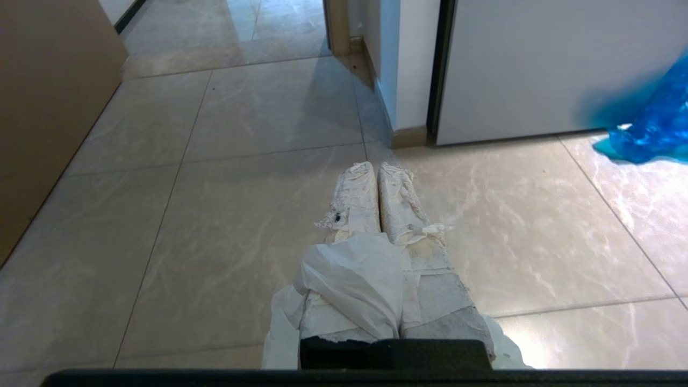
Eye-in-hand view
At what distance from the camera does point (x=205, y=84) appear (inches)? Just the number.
58.6
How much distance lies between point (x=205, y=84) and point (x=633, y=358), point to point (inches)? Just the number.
64.3
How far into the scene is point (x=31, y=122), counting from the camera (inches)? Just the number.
42.1
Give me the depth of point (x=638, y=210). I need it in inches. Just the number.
35.7
